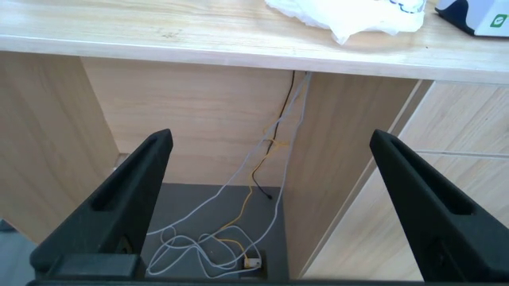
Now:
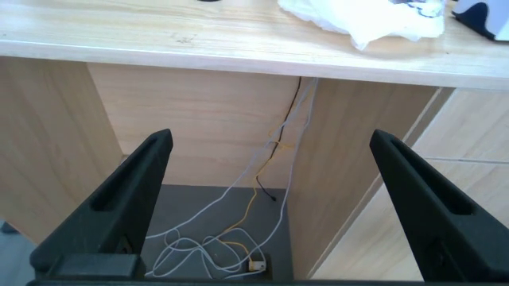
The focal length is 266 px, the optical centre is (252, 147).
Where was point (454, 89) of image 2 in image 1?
[433, 81]
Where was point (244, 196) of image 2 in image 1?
[240, 194]
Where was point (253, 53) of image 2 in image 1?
[236, 47]
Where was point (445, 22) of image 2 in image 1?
[425, 18]
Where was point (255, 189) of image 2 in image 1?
[251, 187]
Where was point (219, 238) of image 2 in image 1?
[214, 236]
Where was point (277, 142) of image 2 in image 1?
[272, 140]
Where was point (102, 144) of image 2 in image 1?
[98, 143]
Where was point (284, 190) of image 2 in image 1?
[279, 188]
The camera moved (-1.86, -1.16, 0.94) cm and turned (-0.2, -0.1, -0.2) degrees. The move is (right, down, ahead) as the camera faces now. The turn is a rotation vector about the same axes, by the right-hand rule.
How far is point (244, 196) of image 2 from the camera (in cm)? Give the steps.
Match in image 1: (240, 194)
Lens distortion: small
Without the rotation = (240, 194) rotated by (0.2, 0.1, 0.2) degrees = (240, 193)
Disparity in x = 240 − 244 = -4 px, too small to triangulate
Depth ≈ 125.1 cm
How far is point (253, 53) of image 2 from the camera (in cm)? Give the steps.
Match in image 1: (236, 47)
Lens distortion: small
Without the rotation = (236, 47) rotated by (0.2, 0.1, 0.2) degrees = (237, 46)
Disparity in x = 237 − 253 = -16 px
Pixels from centre = 237 − 252 = -15 px
Depth = (focal length × move right − pixels from centre × move ahead) ÷ disparity = (266 × (-1.86) − (-15) × 0.94) ÷ (-16) = (-494.76 − (-14.1)) ÷ (-16) = -480.66 ÷ (-16) = 30.0 cm
